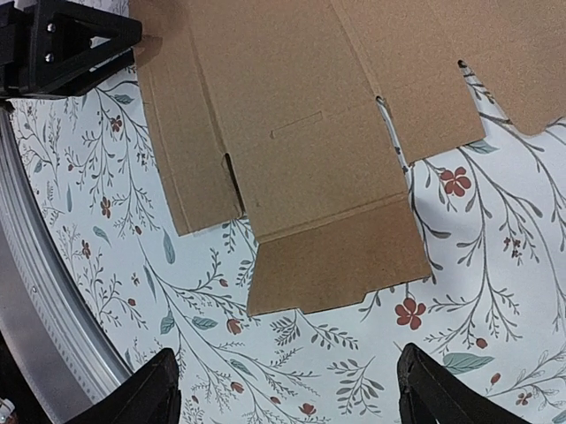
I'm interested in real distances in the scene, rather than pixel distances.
[INFO] distance pixel column 519, row 214 to pixel column 156, row 382: 18 cm
[INFO] pixel column 512, row 41 z-depth: 11 cm
[INFO] spatial distance pixel column 344, row 18 to pixel column 50, row 143: 33 cm
[INFO] pixel column 242, row 61–pixel column 512, row 41 distance: 16 cm
[INFO] pixel column 50, row 143 depth from viewpoint: 27 cm
[INFO] viewer distance to pixel column 242, row 61: 17 cm
[INFO] camera-to-pixel column 519, row 214 distance: 12 cm
[INFO] deeper object, pixel column 344, row 18 vs pixel column 156, row 382: Pixel column 344, row 18
